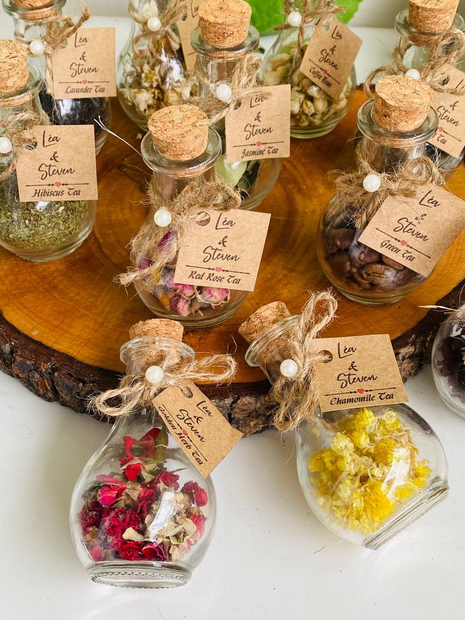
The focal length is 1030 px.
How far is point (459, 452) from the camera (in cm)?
46.7
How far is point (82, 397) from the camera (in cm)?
46.6
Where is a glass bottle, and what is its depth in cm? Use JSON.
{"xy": [141, 494], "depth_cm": 40.1}
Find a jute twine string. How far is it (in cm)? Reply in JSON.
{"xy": [172, 376], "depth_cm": 41.4}
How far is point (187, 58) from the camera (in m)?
0.535
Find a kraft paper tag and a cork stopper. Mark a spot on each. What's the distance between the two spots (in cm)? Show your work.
Kraft paper tag: pixel (196, 426), depth ~ 41.6 cm
Cork stopper: pixel (401, 103), depth ~ 42.3 cm
Difference in the image plane ~ 15.7 cm
Depth difference = 42.3 - 41.6 = 0.7 cm
Straight-line distance = sqrt(difference in the image plane**2 + depth difference**2) = sqrt(15.7**2 + 0.7**2) = 15.7 cm
